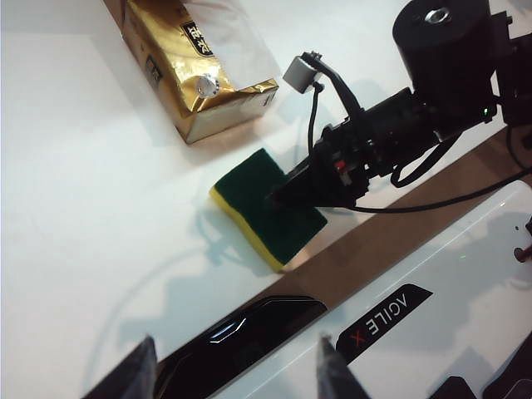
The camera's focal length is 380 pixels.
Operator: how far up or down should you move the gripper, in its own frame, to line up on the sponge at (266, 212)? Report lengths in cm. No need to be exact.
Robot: 11 cm down.
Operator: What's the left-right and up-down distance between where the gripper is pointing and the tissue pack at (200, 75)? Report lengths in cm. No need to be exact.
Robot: 6 cm left, 1 cm up.
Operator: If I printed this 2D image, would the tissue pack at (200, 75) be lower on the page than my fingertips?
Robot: No.
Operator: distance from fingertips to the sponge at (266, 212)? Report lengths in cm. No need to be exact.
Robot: 27 cm.
